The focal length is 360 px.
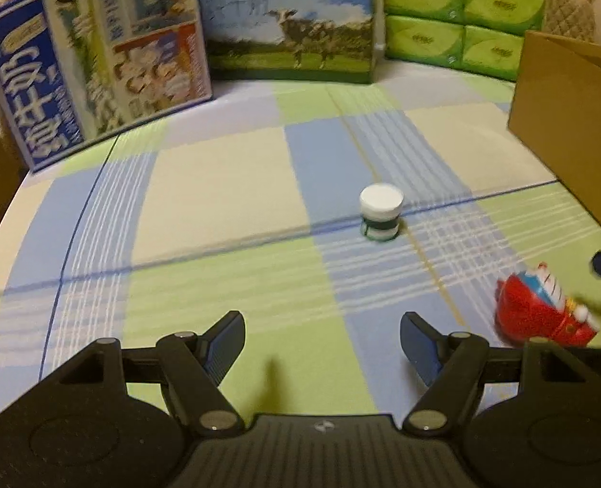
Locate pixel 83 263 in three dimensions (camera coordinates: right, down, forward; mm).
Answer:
(-185, 18, 265)

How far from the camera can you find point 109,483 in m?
0.042

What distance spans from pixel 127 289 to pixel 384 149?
0.883 feet

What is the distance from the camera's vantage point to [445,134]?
0.358m

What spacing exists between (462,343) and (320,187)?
0.754 feet

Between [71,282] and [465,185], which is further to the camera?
[465,185]

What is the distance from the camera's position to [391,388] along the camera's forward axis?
18.2 centimetres

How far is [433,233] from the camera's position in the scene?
0.261 m

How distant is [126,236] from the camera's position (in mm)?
284

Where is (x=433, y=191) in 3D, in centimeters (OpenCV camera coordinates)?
(11.6, -4.5, 29.4)

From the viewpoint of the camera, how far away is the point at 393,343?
0.202m

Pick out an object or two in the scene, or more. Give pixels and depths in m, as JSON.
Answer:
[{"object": "jar", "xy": [381, 214], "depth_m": 0.244}, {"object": "toy", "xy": [543, 306], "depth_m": 0.159}]

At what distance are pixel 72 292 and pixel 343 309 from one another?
21.3cm

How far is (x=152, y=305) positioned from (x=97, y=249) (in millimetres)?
92

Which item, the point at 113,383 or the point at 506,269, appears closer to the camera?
the point at 113,383

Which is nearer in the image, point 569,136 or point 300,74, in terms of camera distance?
point 569,136

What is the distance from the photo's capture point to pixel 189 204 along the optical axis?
1.003 ft

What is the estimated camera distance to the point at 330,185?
31.0 centimetres
